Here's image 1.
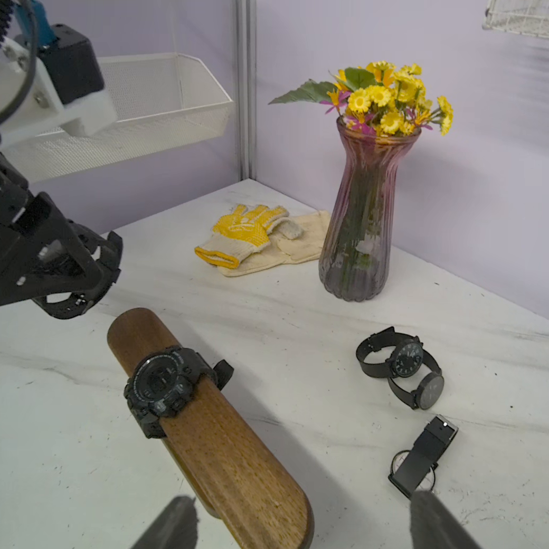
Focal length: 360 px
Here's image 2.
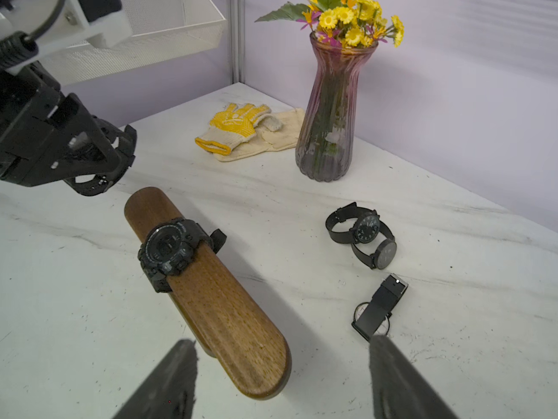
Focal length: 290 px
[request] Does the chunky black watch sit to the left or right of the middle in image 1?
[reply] Left
